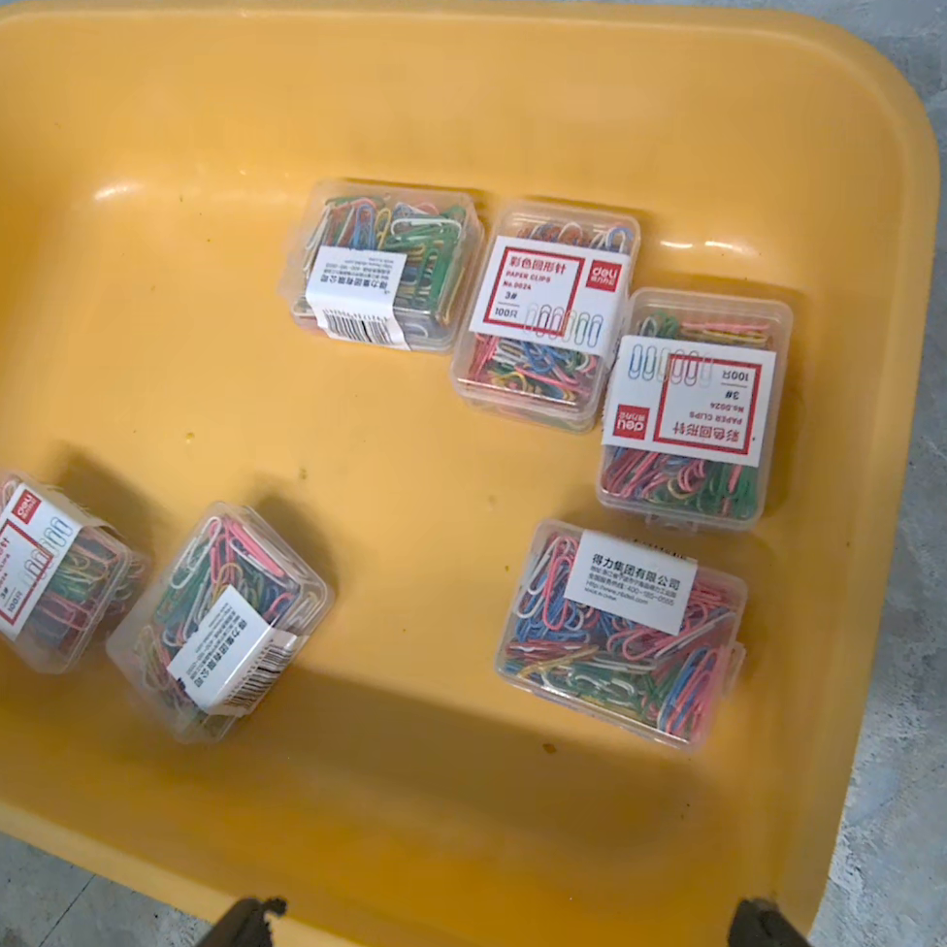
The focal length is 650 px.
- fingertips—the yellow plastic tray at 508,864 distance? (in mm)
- approx 125 mm
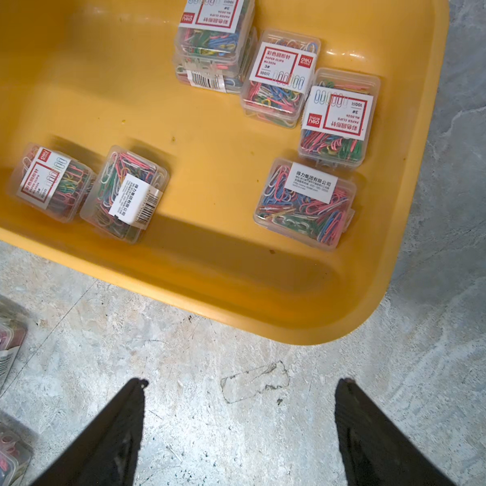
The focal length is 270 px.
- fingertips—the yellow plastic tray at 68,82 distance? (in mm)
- approx 327 mm
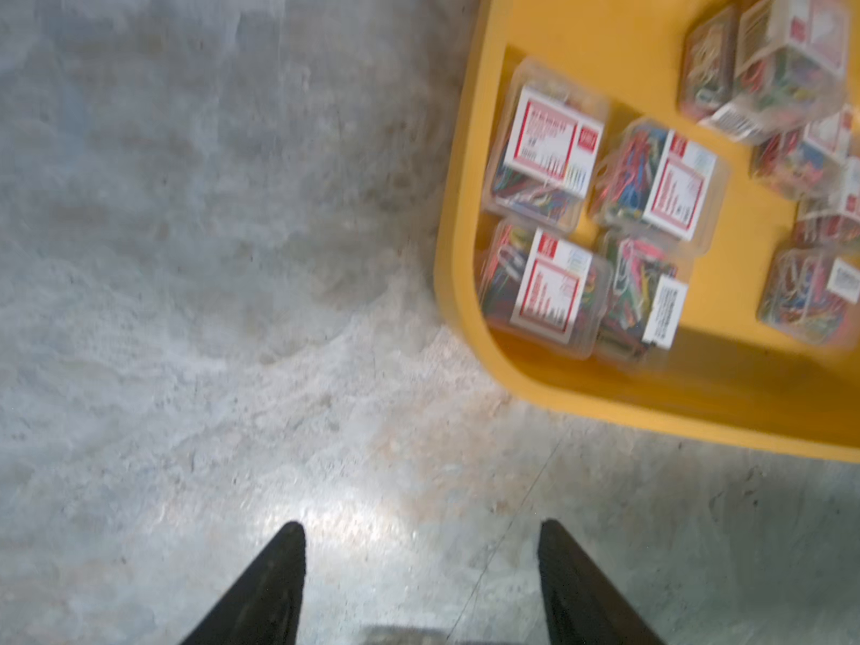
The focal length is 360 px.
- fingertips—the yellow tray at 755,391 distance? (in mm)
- approx 298 mm
